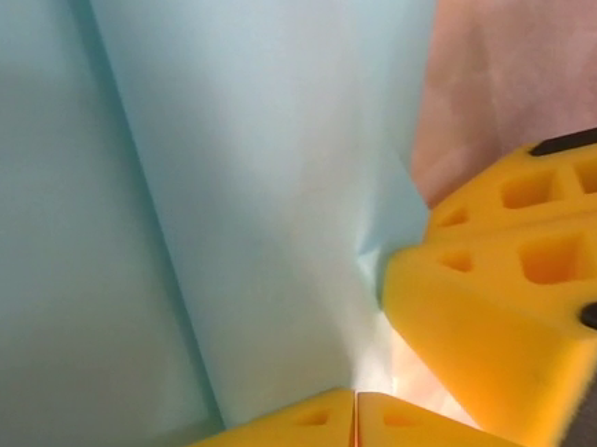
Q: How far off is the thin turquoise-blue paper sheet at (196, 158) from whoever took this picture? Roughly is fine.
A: It's roughly 7 cm from the lens.
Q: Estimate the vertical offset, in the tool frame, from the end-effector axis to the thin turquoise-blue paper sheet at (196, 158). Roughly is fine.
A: About 5 cm up.
